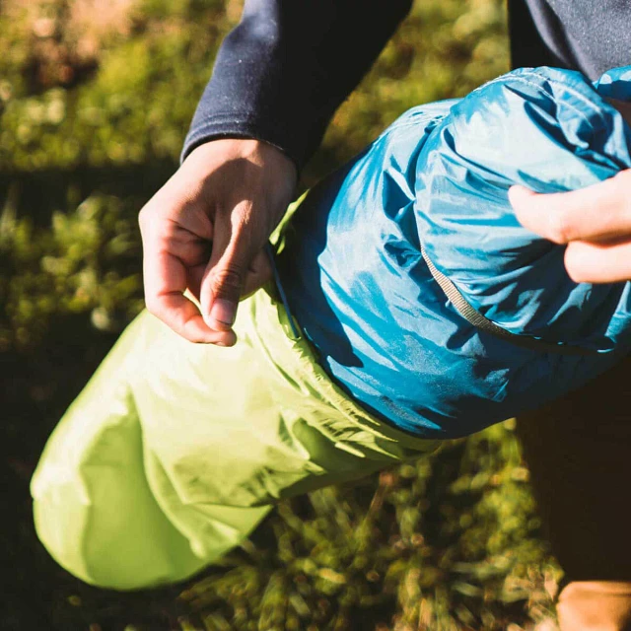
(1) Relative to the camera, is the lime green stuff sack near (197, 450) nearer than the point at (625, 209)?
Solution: nope
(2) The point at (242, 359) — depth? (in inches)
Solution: 23.0 in
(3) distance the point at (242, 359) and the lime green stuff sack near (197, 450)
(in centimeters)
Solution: 7.4 cm
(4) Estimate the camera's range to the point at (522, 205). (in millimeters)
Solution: 442 mm
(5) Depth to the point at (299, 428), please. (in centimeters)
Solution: 58.6 cm
